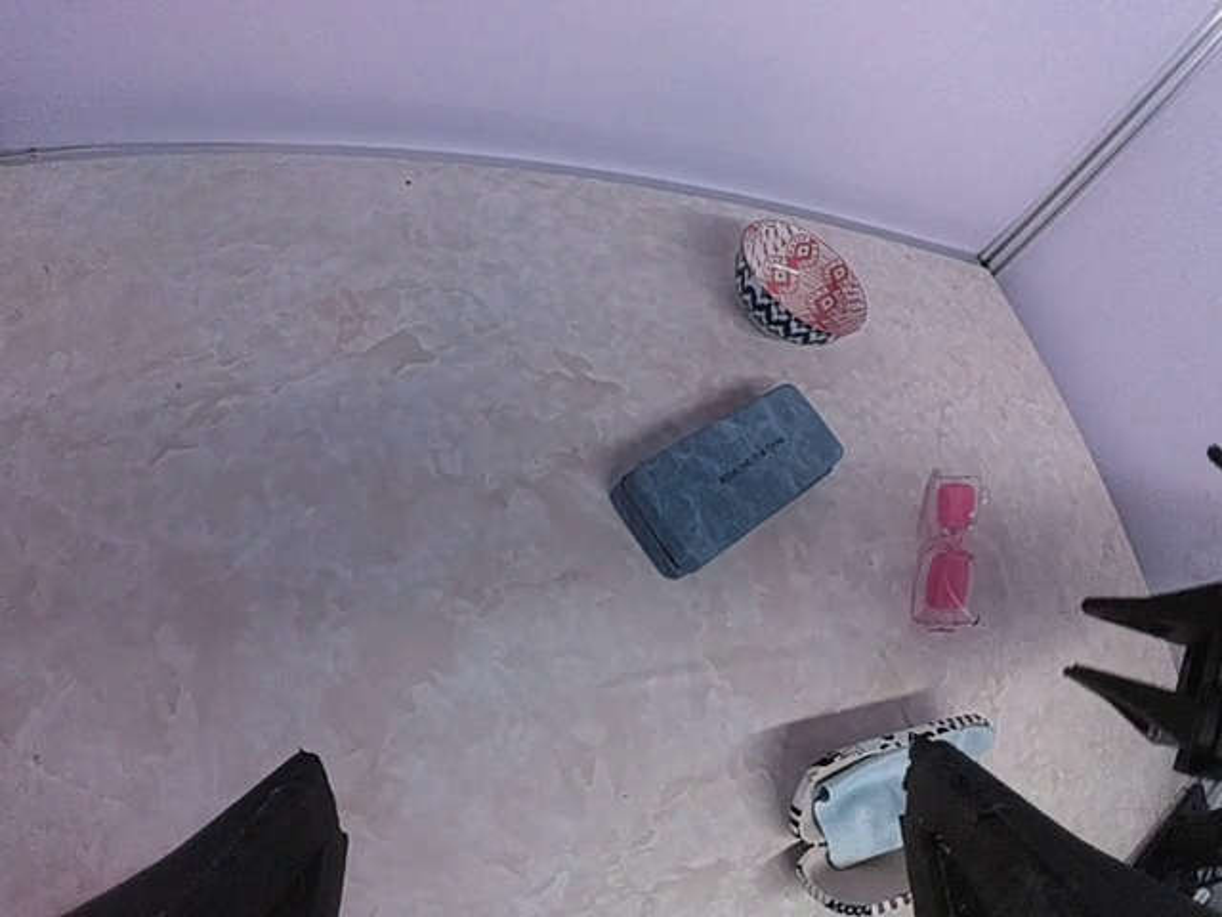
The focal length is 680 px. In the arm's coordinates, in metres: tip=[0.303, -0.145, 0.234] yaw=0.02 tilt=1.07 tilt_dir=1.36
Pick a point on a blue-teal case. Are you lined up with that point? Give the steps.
Blue-teal case: pixel (728, 480)
Where the gripper would land if it went straight down: (430, 819)
Error right in the picture ≈ 0.150 m
Error up in the picture ≈ 0.191 m
Picture right, in the arm's axes = (cos(yaw), sin(yaw)) = (cos(0.02), sin(0.02)) = (1.000, 0.020)
Picture up, in the arm's axes = (-sin(yaw), cos(yaw)) = (-0.020, 1.000)
Move = error right × picture right + error up × picture up = 0.150 × (1.000, 0.020) + 0.191 × (-0.020, 1.000) = (0.146, 0.194) m
Goal = tip + move = (0.303, -0.145) + (0.146, 0.194) = (0.449, 0.049) m
Length of the move = √(0.146² + 0.194²) = 0.243 m
Lined up (within 0.02 m)? 0.243 ≥ 0.02, so no
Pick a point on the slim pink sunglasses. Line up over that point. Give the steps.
Slim pink sunglasses: pixel (948, 556)
Where the gripper would land if it went straight down: (430, 819)
Error right in the picture ≈ 0.355 m
Error up in the picture ≈ 0.175 m
Picture right, in the arm's axes = (cos(yaw), sin(yaw)) = (cos(0.02), sin(0.02)) = (1.000, 0.020)
Picture up, in the arm's axes = (-sin(yaw), cos(yaw)) = (-0.020, 1.000)
Move = error right × picture right + error up × picture up = 0.355 × (1.000, 0.020) + 0.175 × (-0.020, 1.000) = (0.351, 0.182) m
Goal = tip + move = (0.303, -0.145) + (0.351, 0.182) = (0.654, 0.037) m
Length of the move = √(0.351² + 0.182²) = 0.395 m
Lined up already (within 0.02 m)? 0.395 ≥ 0.02, so no
